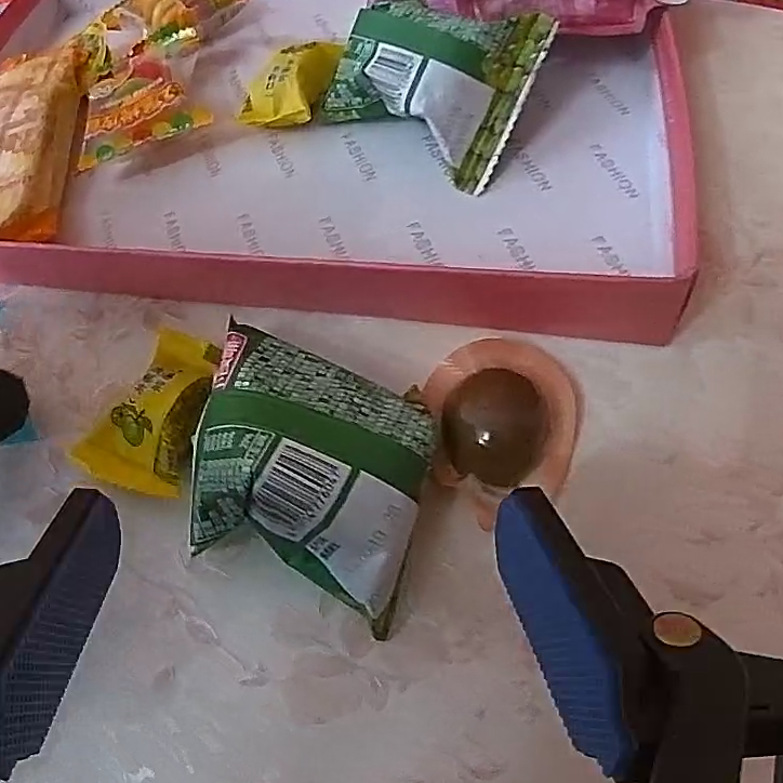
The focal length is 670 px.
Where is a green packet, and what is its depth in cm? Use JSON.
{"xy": [312, 459], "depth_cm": 12.9}
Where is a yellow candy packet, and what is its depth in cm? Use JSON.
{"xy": [137, 449], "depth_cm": 15.8}
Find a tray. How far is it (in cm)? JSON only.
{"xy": [348, 220], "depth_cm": 19.4}
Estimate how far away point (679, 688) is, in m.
0.060
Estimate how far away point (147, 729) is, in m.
0.135
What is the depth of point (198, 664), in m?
0.141
